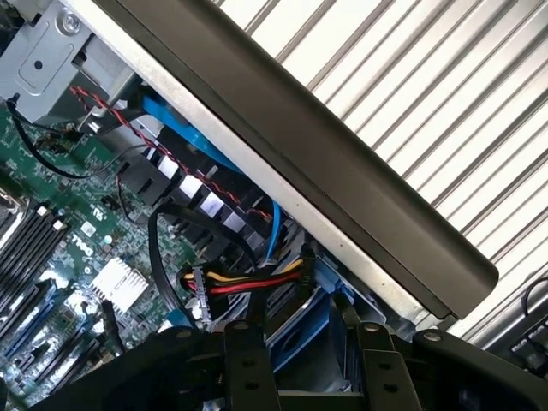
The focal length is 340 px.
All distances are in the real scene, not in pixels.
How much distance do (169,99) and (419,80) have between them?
0.25 meters

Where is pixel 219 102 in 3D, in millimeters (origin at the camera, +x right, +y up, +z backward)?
(-25, 49, -155)

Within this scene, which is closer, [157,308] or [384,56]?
[384,56]

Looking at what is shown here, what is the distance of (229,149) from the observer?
158 millimetres

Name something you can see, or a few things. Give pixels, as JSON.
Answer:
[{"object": "blue data cable", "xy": [275, 229]}]

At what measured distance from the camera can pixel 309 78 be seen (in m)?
0.32

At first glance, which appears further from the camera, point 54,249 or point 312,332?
point 54,249

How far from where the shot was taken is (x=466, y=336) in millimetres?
337

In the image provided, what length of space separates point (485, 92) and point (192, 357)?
0.34 metres

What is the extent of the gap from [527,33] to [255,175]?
29.9cm

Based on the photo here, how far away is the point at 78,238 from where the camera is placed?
1.102 feet

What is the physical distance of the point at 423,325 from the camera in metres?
0.16

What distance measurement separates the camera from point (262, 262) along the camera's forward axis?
0.23 metres

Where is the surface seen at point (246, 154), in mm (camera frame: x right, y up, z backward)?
(-13, 25, -157)

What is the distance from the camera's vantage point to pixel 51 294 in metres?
0.33

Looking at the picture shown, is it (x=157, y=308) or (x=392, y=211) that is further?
(x=157, y=308)

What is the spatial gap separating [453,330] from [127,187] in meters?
0.35

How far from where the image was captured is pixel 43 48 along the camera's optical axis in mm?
228
